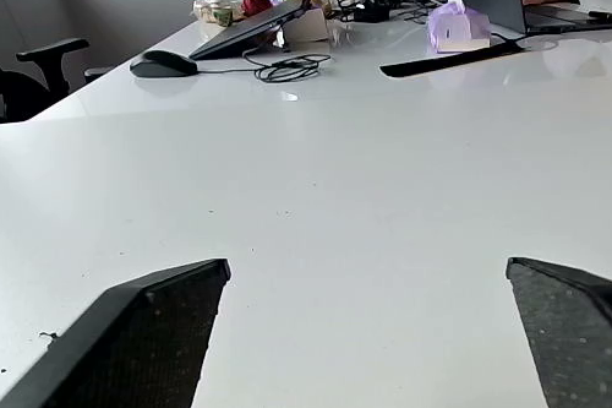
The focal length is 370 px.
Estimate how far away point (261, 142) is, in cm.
37.4
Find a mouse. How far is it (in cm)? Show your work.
Pixel: (163, 63)
Edges: (130, 64), (196, 64)
Size in the image = 196 - 130 = 66 px
Physical size ~ 10.4 cm
Distance from the camera = focal length * physical size / size in the image = 370 * 10.4 / 66 = 58.3 cm
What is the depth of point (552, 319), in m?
0.077
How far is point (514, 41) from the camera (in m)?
0.653
